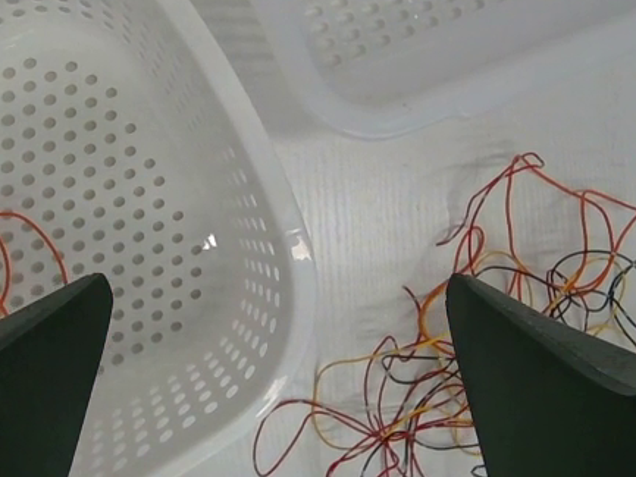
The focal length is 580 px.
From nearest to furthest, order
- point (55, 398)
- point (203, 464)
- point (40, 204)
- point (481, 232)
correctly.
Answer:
point (55, 398)
point (40, 204)
point (203, 464)
point (481, 232)

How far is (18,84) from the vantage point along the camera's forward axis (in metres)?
0.287

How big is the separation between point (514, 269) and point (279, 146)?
162mm

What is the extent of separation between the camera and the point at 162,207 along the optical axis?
30.8cm

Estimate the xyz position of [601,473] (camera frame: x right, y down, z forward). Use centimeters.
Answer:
(3.9, 3.2, 8.2)

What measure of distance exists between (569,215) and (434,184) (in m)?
0.091

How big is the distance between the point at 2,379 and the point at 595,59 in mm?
253

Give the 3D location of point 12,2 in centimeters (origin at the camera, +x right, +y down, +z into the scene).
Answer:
(-14.6, -11.3, 26.2)

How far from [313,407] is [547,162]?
0.673 feet

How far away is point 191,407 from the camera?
0.265 meters

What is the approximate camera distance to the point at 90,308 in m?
0.133

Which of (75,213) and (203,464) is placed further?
(203,464)

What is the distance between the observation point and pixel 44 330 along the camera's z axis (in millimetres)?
107

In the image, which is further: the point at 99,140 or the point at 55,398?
the point at 99,140

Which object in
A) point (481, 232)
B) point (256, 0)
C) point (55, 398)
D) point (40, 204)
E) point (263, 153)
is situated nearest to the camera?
point (55, 398)

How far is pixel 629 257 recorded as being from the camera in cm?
37.6

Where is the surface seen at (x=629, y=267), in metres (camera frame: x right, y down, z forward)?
(0.197, 0.018, 0.376)

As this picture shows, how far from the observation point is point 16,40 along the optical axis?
0.285m

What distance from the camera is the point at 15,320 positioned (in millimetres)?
105

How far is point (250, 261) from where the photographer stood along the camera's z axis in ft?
0.955

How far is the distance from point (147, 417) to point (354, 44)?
229 millimetres

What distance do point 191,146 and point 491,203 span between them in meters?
0.181
